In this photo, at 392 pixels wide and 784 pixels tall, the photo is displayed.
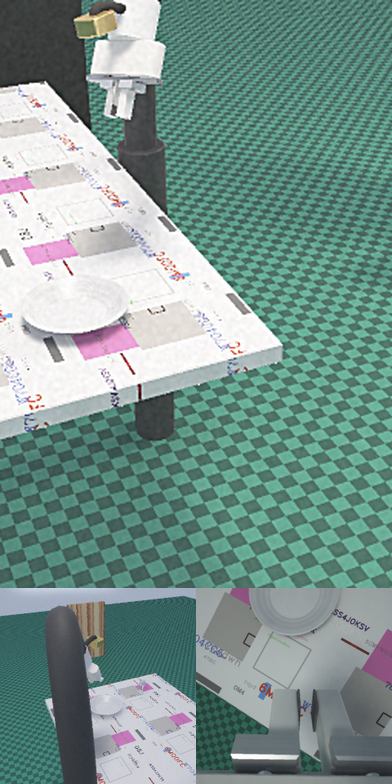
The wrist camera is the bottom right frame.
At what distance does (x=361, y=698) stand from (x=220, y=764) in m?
1.03

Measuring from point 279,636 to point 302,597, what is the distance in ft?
0.25

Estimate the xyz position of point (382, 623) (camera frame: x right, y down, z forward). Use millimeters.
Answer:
(140, -98, 322)

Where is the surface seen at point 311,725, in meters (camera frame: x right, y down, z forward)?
(0.029, 0.069, 0.346)

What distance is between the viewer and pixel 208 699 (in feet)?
3.59

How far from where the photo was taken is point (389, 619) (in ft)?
1.05

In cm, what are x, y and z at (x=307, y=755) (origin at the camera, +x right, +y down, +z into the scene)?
(6.7, 35.8, 104.0)

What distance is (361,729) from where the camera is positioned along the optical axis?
33.6cm

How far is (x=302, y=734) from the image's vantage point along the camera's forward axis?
349 mm

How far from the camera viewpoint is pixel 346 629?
32.9 cm

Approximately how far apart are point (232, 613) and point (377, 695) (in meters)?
0.28

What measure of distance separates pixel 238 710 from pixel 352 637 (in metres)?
0.87

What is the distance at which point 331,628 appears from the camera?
33.2 centimetres

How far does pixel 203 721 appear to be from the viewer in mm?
1106

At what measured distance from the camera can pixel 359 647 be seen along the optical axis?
0.33m

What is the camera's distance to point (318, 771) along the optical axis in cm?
103.7

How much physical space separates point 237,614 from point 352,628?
0.20 metres
